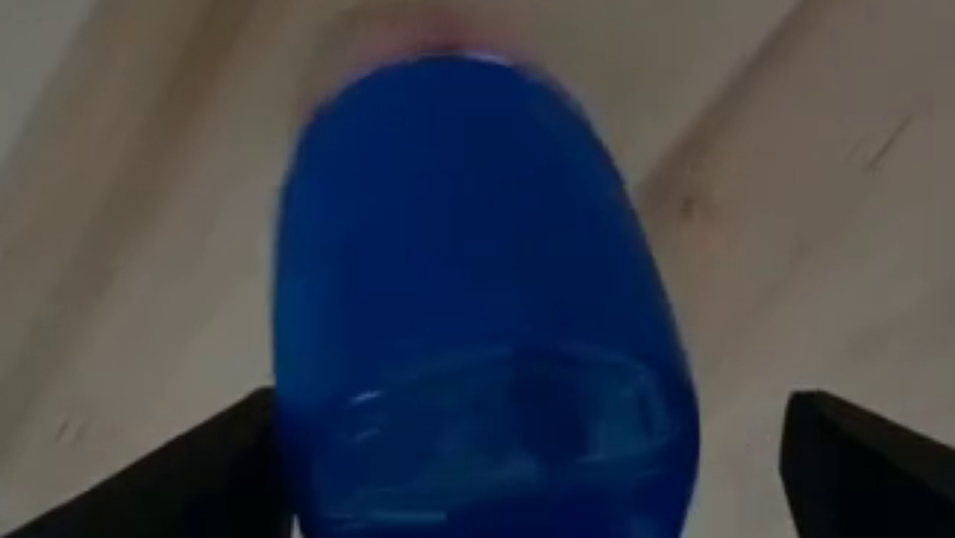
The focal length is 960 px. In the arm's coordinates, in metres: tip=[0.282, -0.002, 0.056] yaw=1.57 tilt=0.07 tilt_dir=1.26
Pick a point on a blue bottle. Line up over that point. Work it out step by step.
Blue bottle: pixel (486, 410)
Spot straight below the gripper: (558, 442)
Offset right in the image ≈ -0.010 m
Offset up in the image ≈ 0.014 m
Image right, in the arm's axes = (cos(yaw), sin(yaw)) = (cos(1.57), sin(1.57)) = (0.001, 1.000)
Image up, in the arm's axes = (-sin(yaw), cos(yaw)) = (-1.000, 0.001)
Move = offset right × image right + offset up × image up = -0.010 × (0.001, 1.000) + 0.014 × (-1.000, 0.001) = (-0.014, -0.010) m
New position = tip + move = (0.282, -0.002) + (-0.014, -0.010) = (0.268, -0.012) m
Distance to move = √((-0.014)² + (-0.010)²) = 0.017 m
Lined up to begin with (within 0.02 m)? 0.017 < 0.02, so yes
